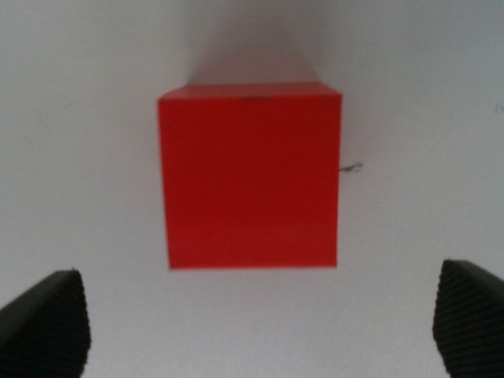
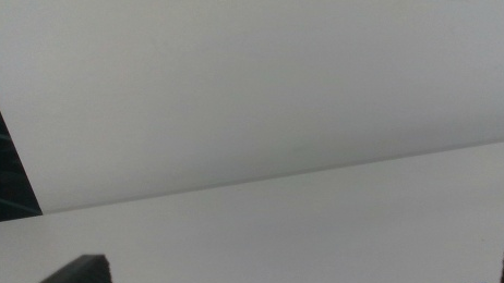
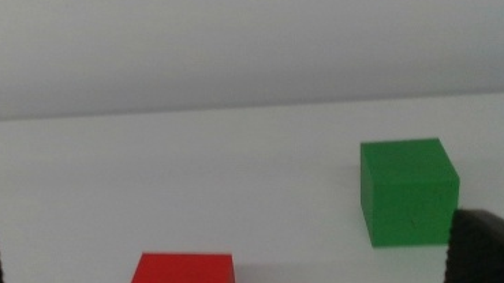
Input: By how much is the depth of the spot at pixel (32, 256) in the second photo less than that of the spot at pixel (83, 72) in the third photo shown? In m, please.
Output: 0.132
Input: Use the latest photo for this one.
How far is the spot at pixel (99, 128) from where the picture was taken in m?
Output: 0.569
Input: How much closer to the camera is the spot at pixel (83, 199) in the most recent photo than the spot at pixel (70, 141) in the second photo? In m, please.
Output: 0.138
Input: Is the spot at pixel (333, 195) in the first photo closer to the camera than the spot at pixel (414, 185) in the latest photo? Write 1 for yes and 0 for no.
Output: 1
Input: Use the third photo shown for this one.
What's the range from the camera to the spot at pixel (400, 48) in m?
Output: 0.627
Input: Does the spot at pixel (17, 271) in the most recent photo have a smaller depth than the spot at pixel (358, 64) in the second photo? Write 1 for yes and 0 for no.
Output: 1
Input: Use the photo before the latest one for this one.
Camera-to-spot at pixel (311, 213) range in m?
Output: 0.505
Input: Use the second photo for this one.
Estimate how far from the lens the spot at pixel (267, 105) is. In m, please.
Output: 0.602
